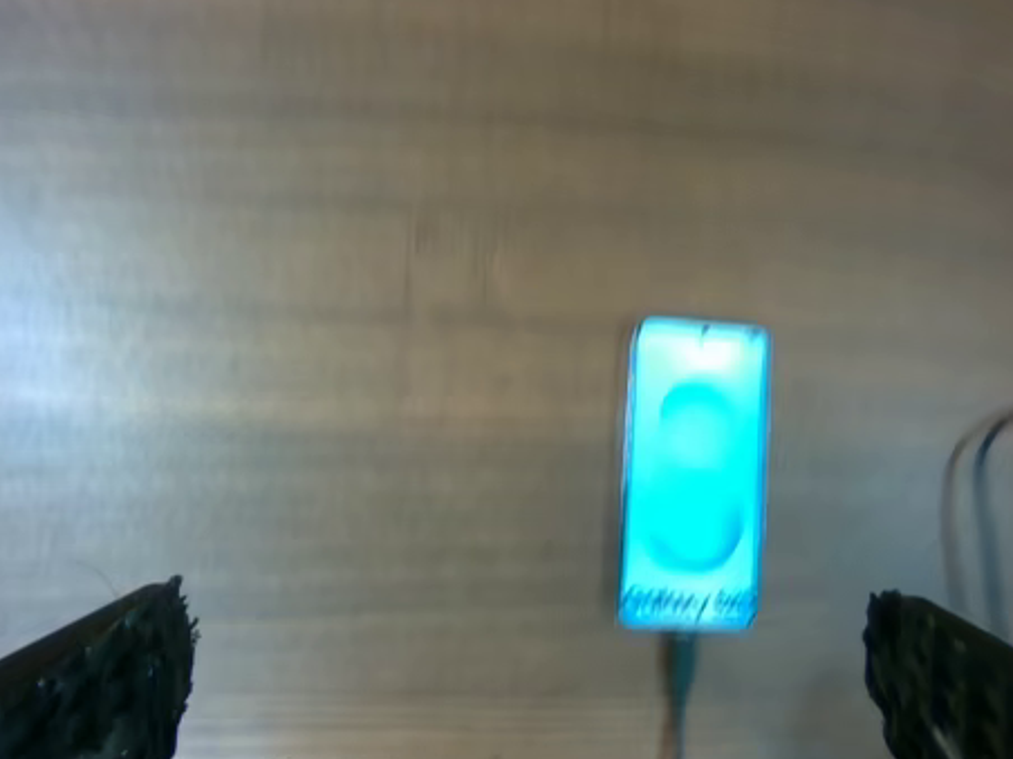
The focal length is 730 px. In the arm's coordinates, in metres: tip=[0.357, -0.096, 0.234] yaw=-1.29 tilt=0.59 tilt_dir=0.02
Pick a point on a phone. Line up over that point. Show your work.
Phone: pixel (700, 377)
Where the gripper would land: (449, 503)
Offset right in the picture: about 0.121 m
Offset up in the picture: about 0.062 m
Picture right, in the arm's axes = (cos(yaw), sin(yaw)) = (cos(-1.29), sin(-1.29)) = (0.277, -0.961)
Picture up, in the arm's axes = (-sin(yaw), cos(yaw)) = (0.961, 0.277)
Move = offset right * picture right + offset up * picture up = 0.121 * (0.277, -0.961) + 0.062 * (0.961, 0.277) = (0.093, -0.099) m
Target = tip + move = (0.357, -0.096) + (0.093, -0.099) = (0.450, -0.195) m
Length of the move = sqrt(0.093^2 + (-0.099)^2) = 0.136 m
Already lined up (within 0.02 m)? 0.136 >= 0.02, so no
